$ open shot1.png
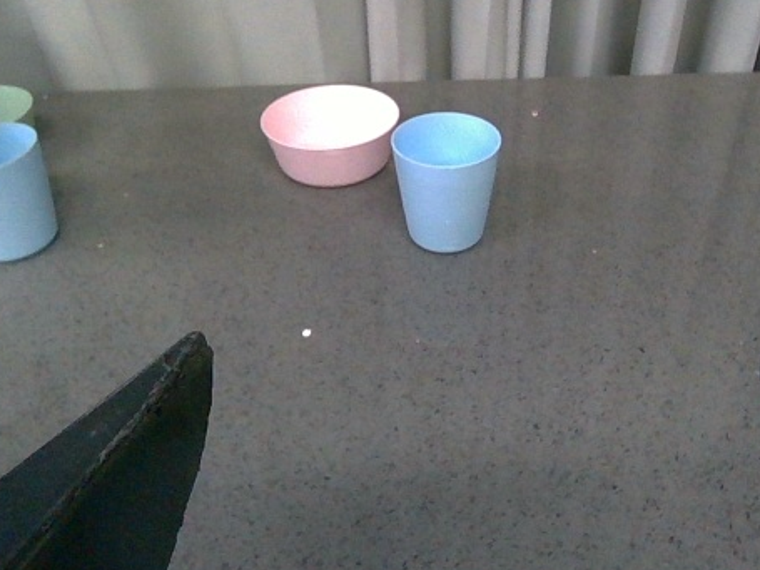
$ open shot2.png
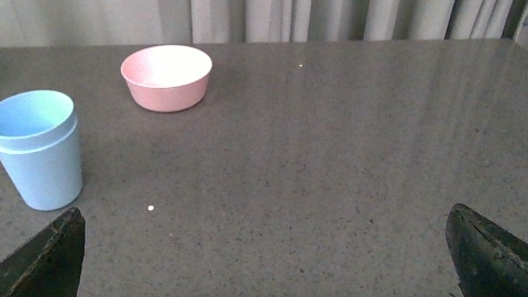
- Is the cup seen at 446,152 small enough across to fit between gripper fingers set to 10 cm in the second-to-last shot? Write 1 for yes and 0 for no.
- 1
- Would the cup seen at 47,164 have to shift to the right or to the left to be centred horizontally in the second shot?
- Right.
